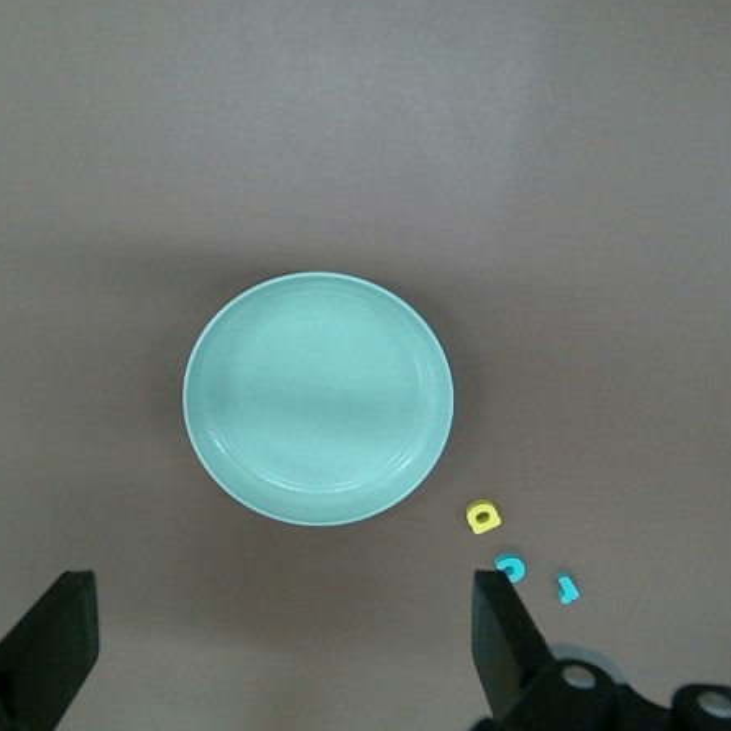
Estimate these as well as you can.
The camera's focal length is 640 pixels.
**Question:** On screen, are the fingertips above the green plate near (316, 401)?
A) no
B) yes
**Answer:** A

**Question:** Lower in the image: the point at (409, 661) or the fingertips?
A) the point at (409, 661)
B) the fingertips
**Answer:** A

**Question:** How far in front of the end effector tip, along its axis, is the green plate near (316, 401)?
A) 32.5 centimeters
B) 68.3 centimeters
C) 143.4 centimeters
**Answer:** A

